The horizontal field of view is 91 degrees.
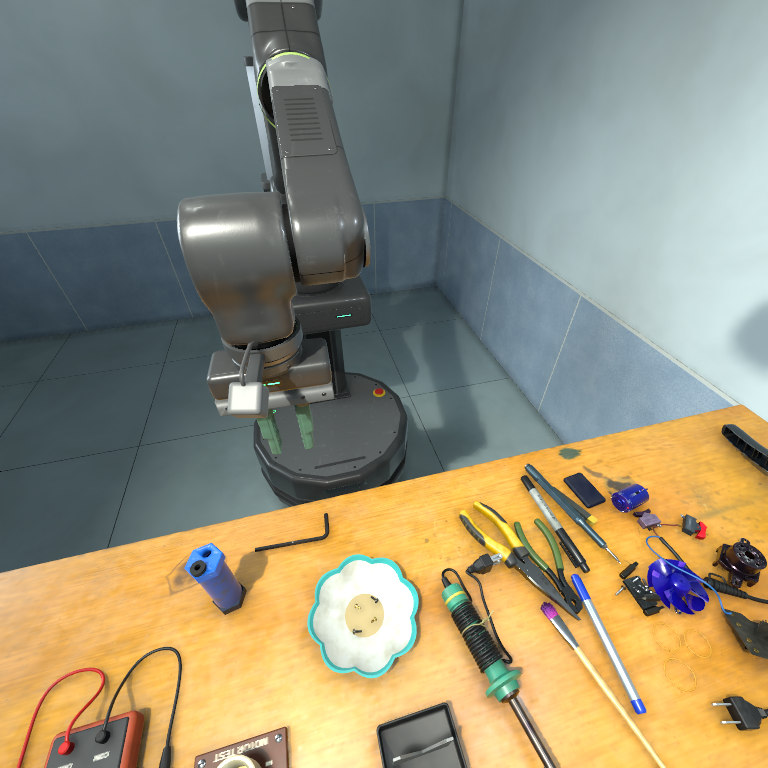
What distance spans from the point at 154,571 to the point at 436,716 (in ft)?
1.177

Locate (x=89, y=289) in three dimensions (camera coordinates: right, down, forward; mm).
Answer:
(-1673, -537, 2115)

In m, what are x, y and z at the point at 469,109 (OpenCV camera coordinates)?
(0.425, -1.364, 1.851)

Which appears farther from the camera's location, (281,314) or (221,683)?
(221,683)

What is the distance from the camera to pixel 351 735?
1.134 feet

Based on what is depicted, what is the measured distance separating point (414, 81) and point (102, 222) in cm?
176.0

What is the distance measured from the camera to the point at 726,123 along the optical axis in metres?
0.824

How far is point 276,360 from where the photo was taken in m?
0.325

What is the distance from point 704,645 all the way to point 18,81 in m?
2.677

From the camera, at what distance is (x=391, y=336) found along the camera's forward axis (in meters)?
2.188

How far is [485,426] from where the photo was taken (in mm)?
1645

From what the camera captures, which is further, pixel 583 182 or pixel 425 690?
pixel 583 182

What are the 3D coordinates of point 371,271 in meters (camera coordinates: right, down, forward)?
(-0.083, -0.748, 2.476)

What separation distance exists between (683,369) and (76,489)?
81.55 inches

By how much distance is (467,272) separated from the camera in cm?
216.3

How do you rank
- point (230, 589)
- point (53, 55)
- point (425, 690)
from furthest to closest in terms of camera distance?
point (53, 55)
point (230, 589)
point (425, 690)

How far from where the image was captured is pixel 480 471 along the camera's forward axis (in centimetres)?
56.6

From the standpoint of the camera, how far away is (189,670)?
0.384 m

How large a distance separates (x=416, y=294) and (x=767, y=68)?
75.35 inches

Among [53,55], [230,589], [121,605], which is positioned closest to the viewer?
[230,589]

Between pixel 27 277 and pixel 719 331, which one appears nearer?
pixel 719 331

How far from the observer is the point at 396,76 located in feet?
6.090

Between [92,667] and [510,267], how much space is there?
1.813 metres
